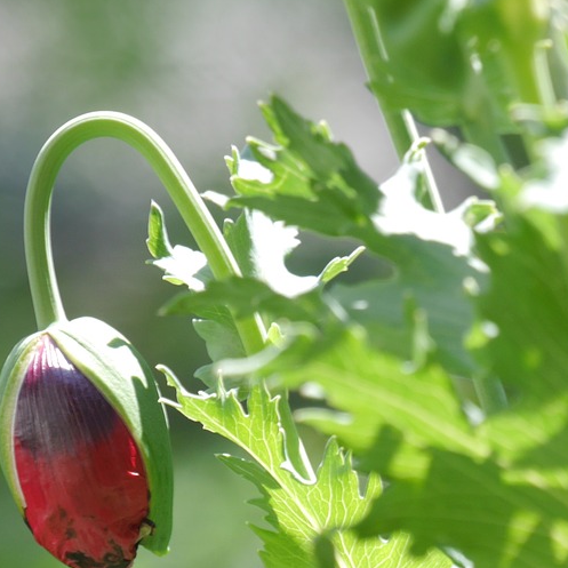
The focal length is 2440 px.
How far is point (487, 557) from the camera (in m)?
0.26
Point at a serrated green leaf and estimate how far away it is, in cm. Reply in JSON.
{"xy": [301, 534], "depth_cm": 31.1}
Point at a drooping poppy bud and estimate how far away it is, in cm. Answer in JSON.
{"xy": [86, 447], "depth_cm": 31.8}
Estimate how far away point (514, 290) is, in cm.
24.9
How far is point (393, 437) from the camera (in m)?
0.25
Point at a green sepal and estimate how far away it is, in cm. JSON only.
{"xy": [118, 390], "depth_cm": 32.1}
